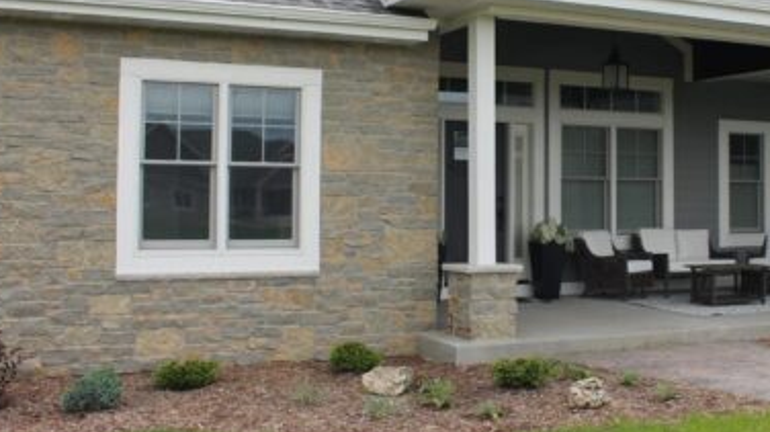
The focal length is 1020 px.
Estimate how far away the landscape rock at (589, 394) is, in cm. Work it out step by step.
Endpoints: (568, 393), (609, 393)
True span ~ 28.7 cm
Apparent span = 609 - 568 = 41 px
Distance from the camera = focal length * true span / apparent span = 1020 * 28.7 / 41 = 714.0 cm
